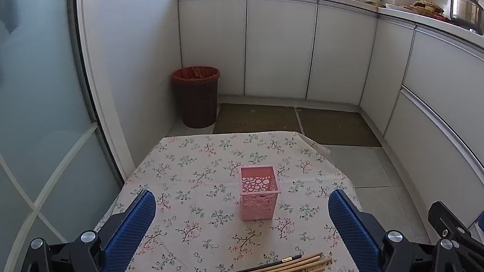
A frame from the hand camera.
Before I do anything, I need to know how wide the pink lattice basket is. I need it in cm. -> 7.4cm.
How far does the camera sit from the chopstick @ [290, 259]? I need it in cm. -> 36.4cm.
